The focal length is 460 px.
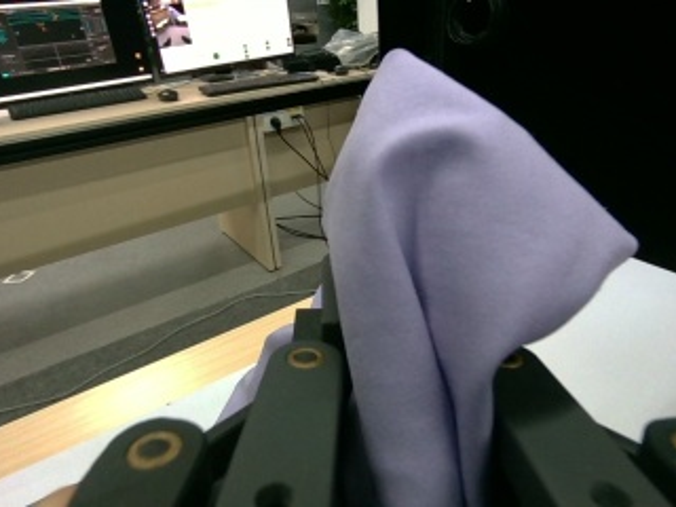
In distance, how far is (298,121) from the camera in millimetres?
1755

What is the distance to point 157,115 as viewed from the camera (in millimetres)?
1090

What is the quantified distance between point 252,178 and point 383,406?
178.5 centimetres

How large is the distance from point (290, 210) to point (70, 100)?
1.232m

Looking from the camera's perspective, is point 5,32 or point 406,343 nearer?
point 406,343

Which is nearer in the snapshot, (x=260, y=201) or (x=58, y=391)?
(x=58, y=391)

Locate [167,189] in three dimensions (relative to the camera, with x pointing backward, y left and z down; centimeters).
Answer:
(-162.2, 60.3, -22.8)

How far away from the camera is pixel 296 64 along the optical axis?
1923mm

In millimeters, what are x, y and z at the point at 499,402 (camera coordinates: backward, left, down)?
(-68, -24, 22)

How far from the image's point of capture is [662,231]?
104.7cm

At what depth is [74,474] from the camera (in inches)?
15.21

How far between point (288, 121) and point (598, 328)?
1.442m

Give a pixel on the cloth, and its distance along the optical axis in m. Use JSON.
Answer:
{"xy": [440, 275], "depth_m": 0.068}

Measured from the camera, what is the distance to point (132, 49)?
1.717 meters

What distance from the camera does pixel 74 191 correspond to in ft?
4.754

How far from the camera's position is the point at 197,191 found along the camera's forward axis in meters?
1.689

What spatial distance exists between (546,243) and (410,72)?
38 millimetres

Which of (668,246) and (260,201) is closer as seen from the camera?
(668,246)
